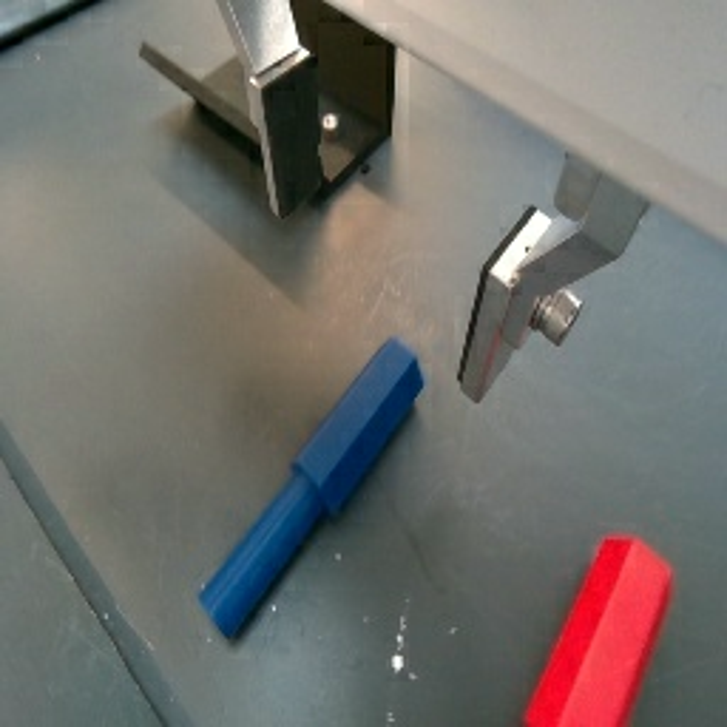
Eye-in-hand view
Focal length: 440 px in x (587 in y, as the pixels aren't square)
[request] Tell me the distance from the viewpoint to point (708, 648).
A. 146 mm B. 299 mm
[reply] A. 146 mm
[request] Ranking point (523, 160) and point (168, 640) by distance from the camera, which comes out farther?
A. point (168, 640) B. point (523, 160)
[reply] B. point (523, 160)
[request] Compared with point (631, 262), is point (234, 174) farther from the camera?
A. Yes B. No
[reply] A. Yes
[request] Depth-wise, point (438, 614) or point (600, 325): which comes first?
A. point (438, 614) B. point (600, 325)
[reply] A. point (438, 614)
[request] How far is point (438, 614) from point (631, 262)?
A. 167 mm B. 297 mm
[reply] A. 167 mm
